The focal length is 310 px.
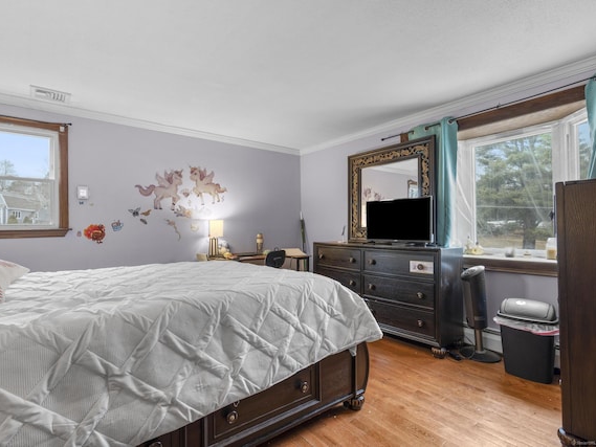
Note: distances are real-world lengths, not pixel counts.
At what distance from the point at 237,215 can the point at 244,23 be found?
2.88m

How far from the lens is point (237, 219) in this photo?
15.0ft

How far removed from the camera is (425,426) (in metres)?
1.83

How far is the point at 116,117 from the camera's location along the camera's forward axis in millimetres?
3544

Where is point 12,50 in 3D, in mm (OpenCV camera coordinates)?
(-2052, -1240, 2208)

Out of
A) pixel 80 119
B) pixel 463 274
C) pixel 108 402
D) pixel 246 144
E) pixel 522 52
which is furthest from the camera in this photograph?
pixel 246 144

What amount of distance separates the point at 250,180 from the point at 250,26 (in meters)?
2.80

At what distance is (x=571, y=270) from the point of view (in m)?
1.65

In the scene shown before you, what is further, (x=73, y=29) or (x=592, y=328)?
(x=73, y=29)

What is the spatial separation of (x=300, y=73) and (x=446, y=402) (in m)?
2.66

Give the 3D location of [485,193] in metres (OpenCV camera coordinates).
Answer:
(1.95, -0.32, 3.31)

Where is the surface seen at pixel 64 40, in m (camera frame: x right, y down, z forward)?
(-1.58, -1.24, 2.09)

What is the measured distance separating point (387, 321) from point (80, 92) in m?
3.72

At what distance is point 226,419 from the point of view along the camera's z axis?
1.42 meters

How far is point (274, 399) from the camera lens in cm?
160

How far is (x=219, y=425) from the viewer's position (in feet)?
4.59

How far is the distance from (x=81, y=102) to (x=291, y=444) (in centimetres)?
354

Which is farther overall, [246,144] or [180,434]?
[246,144]

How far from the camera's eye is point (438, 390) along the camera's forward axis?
2240mm

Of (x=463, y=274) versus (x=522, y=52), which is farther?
(x=463, y=274)

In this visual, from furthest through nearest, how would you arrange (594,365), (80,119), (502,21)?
(80,119) > (502,21) > (594,365)

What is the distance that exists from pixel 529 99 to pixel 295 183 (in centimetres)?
321

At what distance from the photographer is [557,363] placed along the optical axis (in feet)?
8.43
